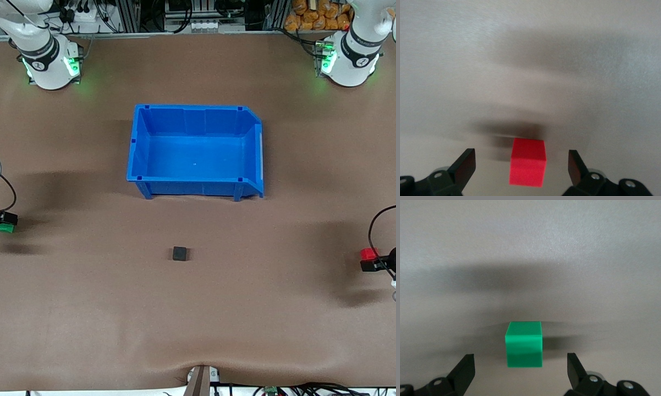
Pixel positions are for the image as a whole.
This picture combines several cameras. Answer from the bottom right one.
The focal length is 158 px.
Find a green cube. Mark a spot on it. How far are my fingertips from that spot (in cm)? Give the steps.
Where the fingertips would meet: pixel (521, 356), depth: about 16.4 cm
Green cube: pixel (524, 350), depth: about 14.9 cm
Forward = object depth - fingertip depth = 14.9 - 16.4 = -1.5 cm
Right of the fingertips: about 0.4 cm
Down from the fingertips: about -1.1 cm
Total distance = sqrt(forward^2 + right^2 + down^2) = sqrt((-1.5)^2 + 0.4^2 + (-1.1)^2) = 1.9 cm
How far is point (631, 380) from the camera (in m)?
0.195
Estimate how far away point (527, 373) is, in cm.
19.5
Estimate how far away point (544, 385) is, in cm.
19.9
